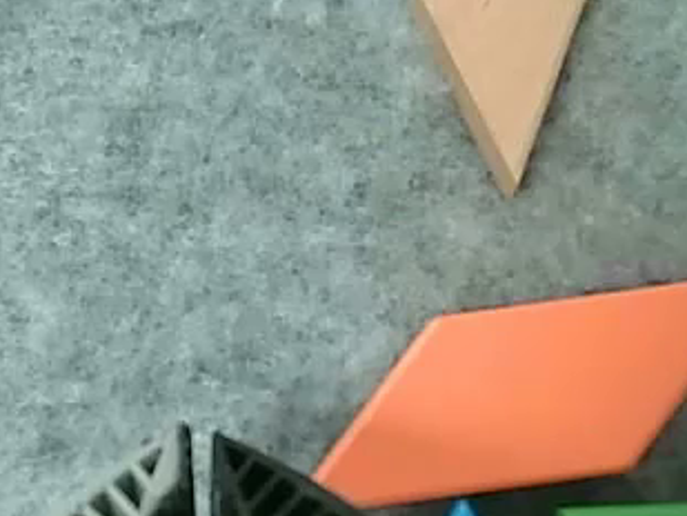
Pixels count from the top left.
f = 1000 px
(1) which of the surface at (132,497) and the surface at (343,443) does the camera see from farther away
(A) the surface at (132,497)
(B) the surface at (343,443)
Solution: B
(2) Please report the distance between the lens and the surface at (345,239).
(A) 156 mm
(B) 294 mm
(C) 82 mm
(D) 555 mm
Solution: A
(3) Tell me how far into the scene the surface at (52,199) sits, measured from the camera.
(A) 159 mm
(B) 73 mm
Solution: A
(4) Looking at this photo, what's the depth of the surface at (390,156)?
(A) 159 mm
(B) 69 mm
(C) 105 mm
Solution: A
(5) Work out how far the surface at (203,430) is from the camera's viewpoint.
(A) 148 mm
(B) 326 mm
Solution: A
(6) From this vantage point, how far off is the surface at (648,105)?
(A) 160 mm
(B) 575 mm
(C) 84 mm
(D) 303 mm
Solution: A
